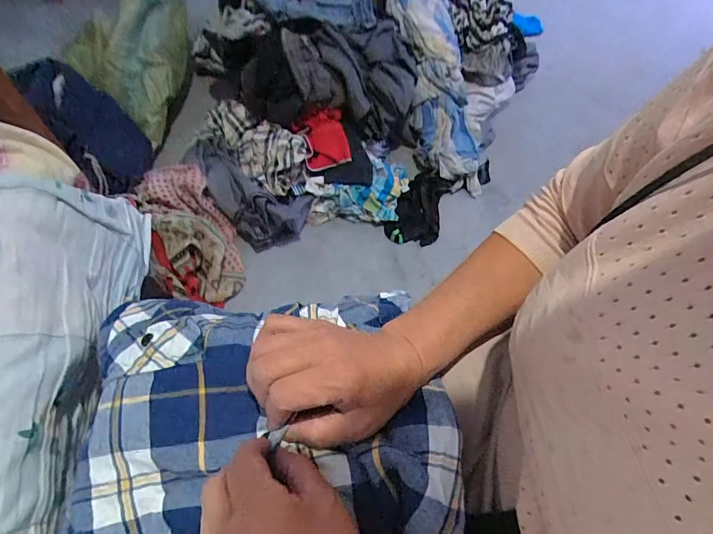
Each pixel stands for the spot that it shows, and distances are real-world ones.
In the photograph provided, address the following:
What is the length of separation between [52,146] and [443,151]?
2.540 feet

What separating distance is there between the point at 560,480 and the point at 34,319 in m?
0.419

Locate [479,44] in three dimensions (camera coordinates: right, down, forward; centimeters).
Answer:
(31.1, -56.2, 106.6)

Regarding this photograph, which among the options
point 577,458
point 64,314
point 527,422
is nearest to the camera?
point 577,458

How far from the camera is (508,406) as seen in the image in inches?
12.81

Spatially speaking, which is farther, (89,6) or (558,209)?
(89,6)

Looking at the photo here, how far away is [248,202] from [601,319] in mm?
729

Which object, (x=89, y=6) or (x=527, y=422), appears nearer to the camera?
(x=527, y=422)

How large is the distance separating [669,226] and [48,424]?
454 millimetres

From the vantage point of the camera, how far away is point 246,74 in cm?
102.4

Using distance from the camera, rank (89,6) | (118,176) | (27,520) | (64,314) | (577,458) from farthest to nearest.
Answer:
(89,6) → (118,176) → (64,314) → (27,520) → (577,458)

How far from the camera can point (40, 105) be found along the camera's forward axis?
2.614 ft

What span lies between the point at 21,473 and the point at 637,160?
0.479 meters

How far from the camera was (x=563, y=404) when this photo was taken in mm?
219

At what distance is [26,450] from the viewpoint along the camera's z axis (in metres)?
0.325

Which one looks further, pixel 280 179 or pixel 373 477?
pixel 280 179

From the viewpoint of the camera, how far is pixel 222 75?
3.504 ft

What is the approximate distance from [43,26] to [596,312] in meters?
1.485

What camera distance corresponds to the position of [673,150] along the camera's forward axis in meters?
0.204

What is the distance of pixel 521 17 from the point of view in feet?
4.226

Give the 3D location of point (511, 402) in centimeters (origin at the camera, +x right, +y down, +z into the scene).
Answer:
(11.9, 10.4, 32.4)

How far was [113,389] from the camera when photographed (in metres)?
0.318

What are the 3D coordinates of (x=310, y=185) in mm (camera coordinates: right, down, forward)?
(-101, -179, 926)
